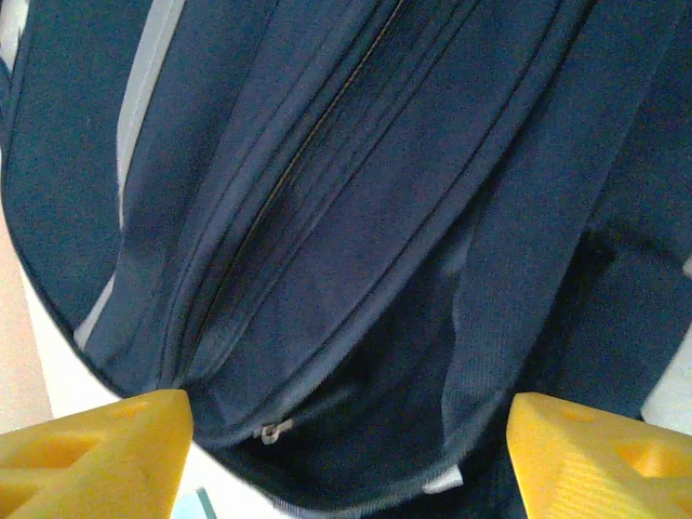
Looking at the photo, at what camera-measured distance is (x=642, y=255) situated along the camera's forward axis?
10.3 cm

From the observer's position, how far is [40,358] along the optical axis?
2.051 ft

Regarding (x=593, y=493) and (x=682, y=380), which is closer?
(x=593, y=493)

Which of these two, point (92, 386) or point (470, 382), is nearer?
point (470, 382)

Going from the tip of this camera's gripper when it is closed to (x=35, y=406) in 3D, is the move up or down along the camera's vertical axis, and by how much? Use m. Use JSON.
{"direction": "down", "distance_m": 0.194}

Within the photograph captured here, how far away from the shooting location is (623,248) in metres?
0.104

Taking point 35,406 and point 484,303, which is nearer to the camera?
point 484,303

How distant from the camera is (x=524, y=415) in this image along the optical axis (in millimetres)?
86

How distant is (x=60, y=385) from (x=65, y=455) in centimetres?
61.7

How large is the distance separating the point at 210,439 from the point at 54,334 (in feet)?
1.752

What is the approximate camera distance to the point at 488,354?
0.305 feet

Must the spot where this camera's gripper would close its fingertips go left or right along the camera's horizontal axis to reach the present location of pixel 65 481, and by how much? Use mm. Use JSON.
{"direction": "left", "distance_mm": 40}

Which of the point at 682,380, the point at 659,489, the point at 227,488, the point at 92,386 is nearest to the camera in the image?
the point at 659,489

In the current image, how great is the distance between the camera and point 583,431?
0.072 metres

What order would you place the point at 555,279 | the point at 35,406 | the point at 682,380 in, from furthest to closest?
the point at 35,406 → the point at 682,380 → the point at 555,279

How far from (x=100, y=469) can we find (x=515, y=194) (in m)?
0.092

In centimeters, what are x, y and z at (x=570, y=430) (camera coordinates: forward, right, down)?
(7.2, 3.9, 3.0)

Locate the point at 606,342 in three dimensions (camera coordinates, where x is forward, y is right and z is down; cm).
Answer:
(10.5, 6.6, 2.1)

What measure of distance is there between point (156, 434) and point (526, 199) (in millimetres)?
88

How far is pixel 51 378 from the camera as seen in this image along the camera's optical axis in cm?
59.6

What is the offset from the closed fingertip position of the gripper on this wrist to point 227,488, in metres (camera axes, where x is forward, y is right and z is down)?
(0.218, -0.087, 0.137)

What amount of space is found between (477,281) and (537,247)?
0.015m

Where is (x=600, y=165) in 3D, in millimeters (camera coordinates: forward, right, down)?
(88, 54, -19)

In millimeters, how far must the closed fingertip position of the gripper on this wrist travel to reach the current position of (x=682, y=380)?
109

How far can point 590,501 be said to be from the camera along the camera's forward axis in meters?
0.064

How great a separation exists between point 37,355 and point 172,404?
74.1cm

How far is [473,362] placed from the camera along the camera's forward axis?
0.309 ft
